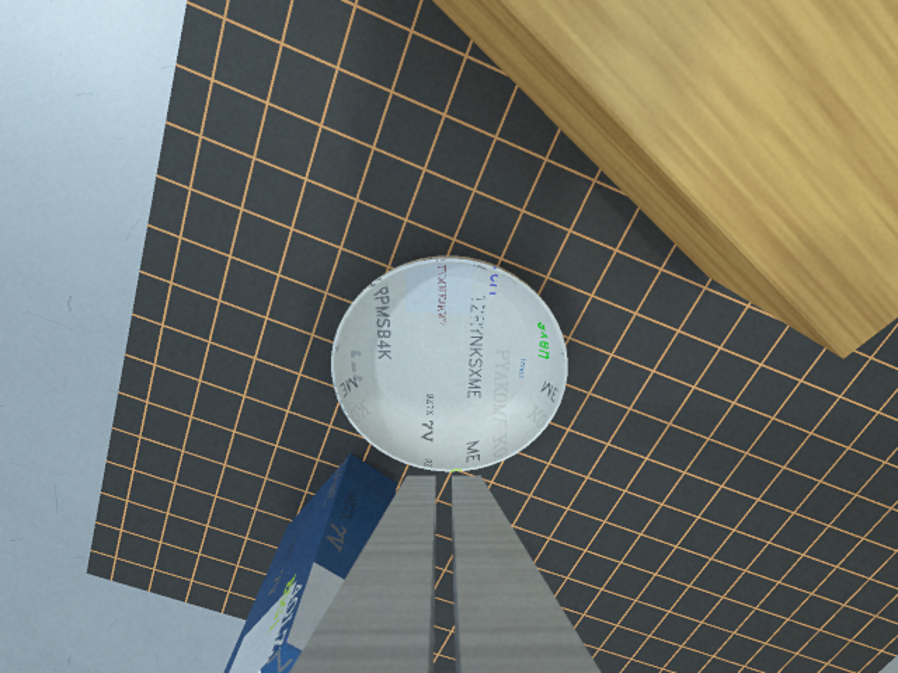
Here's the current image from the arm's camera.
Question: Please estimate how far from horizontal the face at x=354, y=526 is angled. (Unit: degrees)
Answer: 90

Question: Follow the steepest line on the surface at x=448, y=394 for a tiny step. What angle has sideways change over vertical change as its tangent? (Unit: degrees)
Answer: 90

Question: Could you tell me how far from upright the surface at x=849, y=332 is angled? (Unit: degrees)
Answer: 90

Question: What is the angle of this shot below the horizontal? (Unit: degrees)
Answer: 68

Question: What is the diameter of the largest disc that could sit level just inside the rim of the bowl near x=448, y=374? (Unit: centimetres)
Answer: 9

